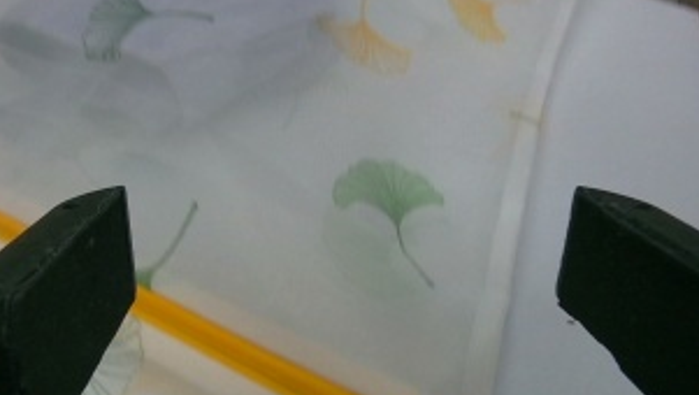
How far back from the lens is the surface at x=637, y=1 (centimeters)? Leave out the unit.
40.4
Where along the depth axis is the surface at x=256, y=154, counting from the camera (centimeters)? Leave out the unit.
24.4
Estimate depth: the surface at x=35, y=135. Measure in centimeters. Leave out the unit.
23.1
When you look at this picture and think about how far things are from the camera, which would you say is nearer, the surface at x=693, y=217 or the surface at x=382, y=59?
surface at x=693, y=217
